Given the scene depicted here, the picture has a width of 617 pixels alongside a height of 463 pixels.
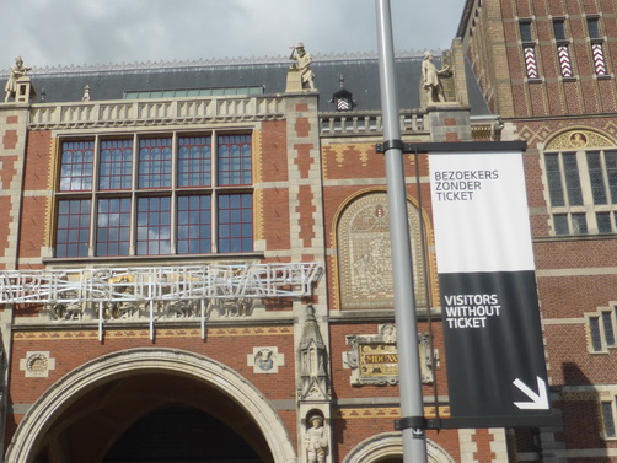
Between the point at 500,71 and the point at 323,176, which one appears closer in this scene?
the point at 323,176

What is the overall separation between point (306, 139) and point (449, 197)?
16.0 meters

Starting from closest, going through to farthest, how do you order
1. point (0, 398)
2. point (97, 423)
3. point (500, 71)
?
point (0, 398) → point (97, 423) → point (500, 71)

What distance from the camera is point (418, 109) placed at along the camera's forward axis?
989 inches

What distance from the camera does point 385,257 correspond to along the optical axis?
23.5m

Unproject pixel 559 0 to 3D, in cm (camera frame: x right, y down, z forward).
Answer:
(820, -755, 3180)

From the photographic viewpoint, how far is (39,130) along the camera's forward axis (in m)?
24.8

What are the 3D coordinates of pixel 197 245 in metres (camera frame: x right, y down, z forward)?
(-2.97, 0.36, 23.94)

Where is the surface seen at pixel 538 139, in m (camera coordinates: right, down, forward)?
(7.06, -2.79, 29.30)

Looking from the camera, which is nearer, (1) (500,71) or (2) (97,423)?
(2) (97,423)

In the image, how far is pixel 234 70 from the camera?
32584 mm

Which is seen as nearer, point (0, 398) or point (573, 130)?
point (0, 398)

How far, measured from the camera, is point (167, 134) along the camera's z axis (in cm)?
2522

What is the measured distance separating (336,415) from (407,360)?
45.8ft

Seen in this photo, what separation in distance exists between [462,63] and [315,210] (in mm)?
6411

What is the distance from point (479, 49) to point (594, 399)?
1307cm

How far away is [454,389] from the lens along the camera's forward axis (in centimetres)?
821

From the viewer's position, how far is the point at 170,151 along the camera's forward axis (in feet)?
82.5

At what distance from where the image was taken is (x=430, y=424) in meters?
8.22

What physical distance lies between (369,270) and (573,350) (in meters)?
7.10

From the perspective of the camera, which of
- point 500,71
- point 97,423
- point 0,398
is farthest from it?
point 500,71

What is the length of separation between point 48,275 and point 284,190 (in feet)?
21.6

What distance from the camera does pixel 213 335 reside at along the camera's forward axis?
22.2 metres
